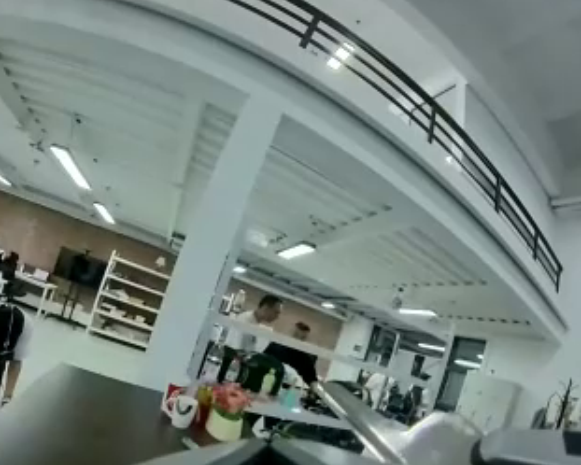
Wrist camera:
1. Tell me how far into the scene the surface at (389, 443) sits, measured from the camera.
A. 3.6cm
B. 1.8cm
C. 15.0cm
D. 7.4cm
C. 15.0cm
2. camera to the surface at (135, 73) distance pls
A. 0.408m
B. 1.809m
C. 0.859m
B. 1.809m
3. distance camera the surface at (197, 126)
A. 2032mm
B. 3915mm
A. 2032mm
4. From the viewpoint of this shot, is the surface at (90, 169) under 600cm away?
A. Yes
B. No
A. Yes
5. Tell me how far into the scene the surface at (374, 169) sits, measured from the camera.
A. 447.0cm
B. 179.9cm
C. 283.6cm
B. 179.9cm
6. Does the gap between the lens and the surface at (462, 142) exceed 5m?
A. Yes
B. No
B. No
